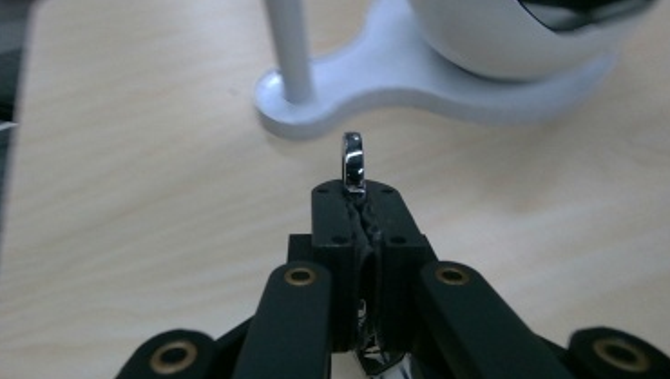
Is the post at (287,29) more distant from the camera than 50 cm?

no

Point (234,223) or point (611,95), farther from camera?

point (611,95)

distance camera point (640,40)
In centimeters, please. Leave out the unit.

28.6

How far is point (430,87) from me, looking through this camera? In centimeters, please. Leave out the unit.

25.2

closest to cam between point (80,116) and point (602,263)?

point (602,263)

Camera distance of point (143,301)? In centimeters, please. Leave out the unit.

20.2

